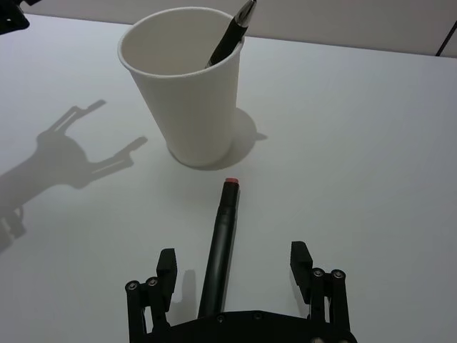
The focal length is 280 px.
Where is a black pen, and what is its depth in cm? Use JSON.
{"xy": [238, 25], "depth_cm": 17.3}
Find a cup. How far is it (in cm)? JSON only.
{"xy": [166, 50], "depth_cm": 23.4}
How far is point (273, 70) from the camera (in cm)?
35.2
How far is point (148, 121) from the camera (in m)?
0.313
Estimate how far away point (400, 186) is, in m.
0.253
